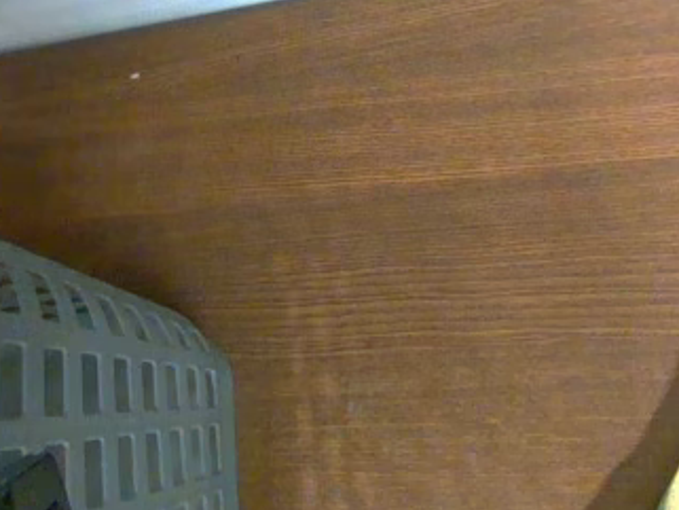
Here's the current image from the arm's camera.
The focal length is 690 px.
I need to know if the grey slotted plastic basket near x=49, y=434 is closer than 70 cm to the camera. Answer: yes
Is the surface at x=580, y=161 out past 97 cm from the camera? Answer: no
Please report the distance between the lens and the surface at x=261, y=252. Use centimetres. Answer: about 47 cm
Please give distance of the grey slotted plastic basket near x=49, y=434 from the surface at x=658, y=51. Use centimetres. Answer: about 39 cm
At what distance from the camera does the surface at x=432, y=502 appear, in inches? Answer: about 16 in
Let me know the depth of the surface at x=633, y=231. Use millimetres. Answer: about 389 mm
